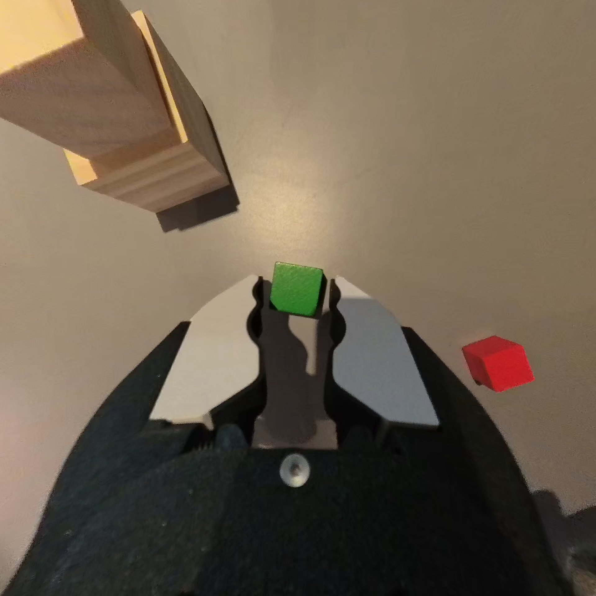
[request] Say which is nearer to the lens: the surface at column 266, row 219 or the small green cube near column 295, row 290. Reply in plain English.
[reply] That's the small green cube near column 295, row 290.
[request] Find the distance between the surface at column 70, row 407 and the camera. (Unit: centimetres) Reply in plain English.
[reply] Approximately 17 cm.
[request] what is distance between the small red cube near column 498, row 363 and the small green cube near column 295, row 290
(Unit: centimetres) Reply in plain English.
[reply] Straight line: 11 cm.
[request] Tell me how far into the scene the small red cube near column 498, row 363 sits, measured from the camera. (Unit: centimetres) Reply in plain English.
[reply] It's about 13 cm away.
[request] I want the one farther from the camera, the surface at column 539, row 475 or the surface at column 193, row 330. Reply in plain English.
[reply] It's the surface at column 539, row 475.
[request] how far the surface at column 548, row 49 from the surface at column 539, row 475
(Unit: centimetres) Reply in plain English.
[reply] The distance is about 24 cm.
